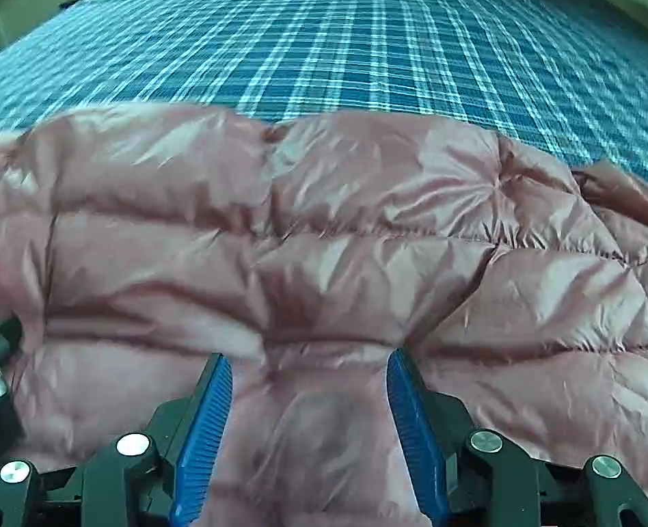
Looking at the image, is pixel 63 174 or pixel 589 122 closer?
pixel 63 174

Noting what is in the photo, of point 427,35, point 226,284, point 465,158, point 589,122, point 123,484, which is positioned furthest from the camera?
point 427,35

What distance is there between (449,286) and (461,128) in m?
0.113

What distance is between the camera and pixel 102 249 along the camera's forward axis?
163 millimetres

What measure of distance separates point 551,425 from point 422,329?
57 mm

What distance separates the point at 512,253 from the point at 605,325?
49mm

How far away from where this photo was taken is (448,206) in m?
0.180

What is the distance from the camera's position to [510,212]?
17.9 centimetres

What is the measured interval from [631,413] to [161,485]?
14.5 centimetres

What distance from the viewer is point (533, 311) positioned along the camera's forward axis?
14.3 centimetres

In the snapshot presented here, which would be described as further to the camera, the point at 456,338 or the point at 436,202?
the point at 436,202

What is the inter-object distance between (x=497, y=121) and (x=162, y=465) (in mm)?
342

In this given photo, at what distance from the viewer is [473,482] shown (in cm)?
6.9

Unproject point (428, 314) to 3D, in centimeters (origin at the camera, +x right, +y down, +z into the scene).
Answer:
(3.8, 1.8, 14.9)

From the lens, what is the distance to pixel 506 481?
0.064 m

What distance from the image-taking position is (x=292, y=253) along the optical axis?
162 millimetres

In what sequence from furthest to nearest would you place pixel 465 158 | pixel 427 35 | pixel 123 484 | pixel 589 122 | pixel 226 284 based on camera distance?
pixel 427 35 > pixel 589 122 > pixel 465 158 > pixel 226 284 > pixel 123 484

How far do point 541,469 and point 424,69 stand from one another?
1.298 feet

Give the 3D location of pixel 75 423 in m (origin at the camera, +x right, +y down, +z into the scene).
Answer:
(-0.084, 0.055, 0.119)

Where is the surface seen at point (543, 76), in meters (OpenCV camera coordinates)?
(0.248, -0.209, 0.397)

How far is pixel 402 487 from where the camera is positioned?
105 millimetres

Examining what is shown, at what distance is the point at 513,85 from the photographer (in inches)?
14.54

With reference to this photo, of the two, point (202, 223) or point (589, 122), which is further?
point (589, 122)
